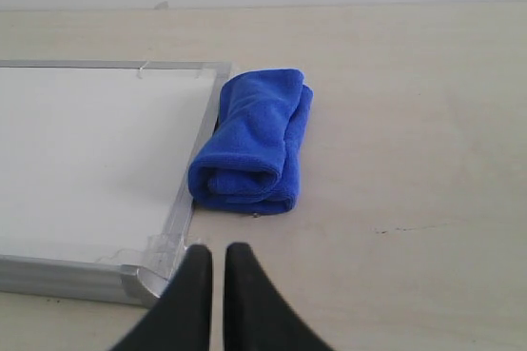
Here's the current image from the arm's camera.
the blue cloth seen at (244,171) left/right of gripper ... right
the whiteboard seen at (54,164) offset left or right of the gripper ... 14.7 cm to the left
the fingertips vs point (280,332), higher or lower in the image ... higher
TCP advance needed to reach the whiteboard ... 29.5 cm
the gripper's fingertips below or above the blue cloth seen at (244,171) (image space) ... below
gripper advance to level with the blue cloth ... 21.2 cm
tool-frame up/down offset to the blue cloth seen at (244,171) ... 6.0 cm down
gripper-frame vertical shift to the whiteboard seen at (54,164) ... 8.7 cm down
